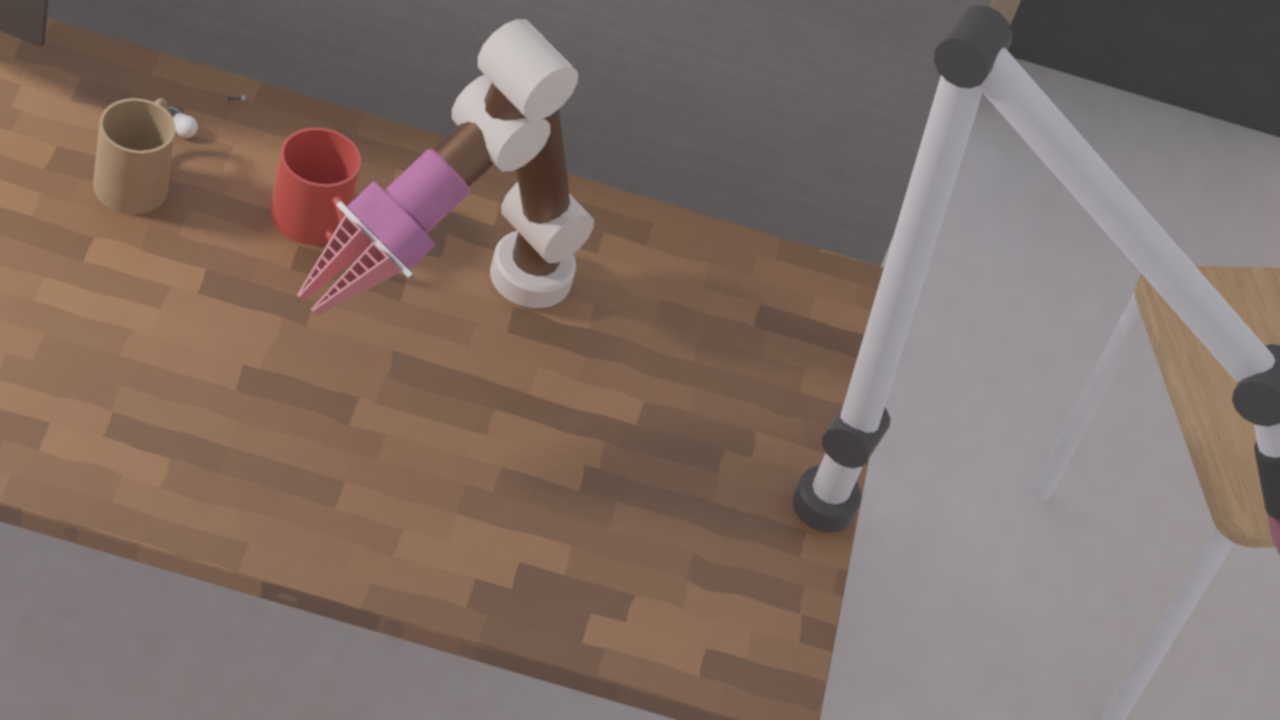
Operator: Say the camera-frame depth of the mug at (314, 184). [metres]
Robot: ~3.09 metres
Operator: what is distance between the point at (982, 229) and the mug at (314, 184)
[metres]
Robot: ~1.58 metres
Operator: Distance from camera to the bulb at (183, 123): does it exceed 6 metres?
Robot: nope
